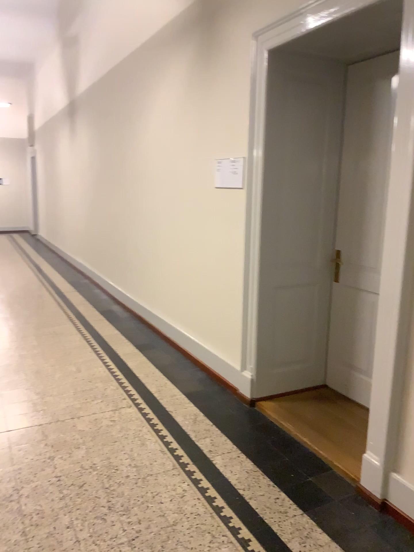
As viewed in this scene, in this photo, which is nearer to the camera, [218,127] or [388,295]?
[388,295]

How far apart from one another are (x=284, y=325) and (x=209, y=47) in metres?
2.30

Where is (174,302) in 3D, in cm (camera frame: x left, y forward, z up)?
(30, 432, -30)

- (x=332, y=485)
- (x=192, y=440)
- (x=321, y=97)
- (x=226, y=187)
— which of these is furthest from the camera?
(x=226, y=187)

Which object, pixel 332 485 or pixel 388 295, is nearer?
pixel 388 295

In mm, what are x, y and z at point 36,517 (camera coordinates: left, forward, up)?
(782, 2117, -1143)

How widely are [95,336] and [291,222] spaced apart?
249 cm

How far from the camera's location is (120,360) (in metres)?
4.05

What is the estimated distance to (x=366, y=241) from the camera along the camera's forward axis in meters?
2.97

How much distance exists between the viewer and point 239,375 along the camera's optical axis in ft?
10.8

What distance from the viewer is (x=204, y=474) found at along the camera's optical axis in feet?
8.05

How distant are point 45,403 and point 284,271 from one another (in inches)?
75.6

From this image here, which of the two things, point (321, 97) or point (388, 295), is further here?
point (321, 97)

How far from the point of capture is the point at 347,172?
3146 millimetres

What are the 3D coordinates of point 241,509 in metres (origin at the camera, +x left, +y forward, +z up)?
(-0.17, 2.19, -1.14)

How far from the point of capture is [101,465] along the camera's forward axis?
2.51 metres

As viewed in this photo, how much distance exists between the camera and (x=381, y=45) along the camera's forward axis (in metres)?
2.70

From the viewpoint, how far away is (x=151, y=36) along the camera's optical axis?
15.6 feet

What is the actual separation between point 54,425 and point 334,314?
81.0 inches

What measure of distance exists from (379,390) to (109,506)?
1398 millimetres

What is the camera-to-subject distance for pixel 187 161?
13.0ft

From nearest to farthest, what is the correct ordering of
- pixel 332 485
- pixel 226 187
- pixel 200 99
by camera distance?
1. pixel 332 485
2. pixel 226 187
3. pixel 200 99

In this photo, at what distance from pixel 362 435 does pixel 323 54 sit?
7.86 ft
